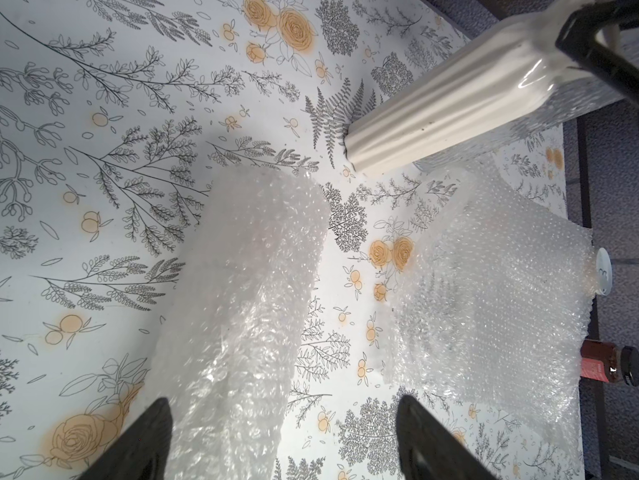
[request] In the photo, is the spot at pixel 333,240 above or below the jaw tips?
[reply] above
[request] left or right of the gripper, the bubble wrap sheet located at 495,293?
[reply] right
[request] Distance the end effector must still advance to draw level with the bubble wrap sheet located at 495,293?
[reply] 28.0 cm
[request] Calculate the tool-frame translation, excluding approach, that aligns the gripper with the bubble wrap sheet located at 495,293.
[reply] right by 31.6 cm, down by 15.3 cm
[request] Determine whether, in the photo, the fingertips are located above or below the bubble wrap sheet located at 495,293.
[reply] below
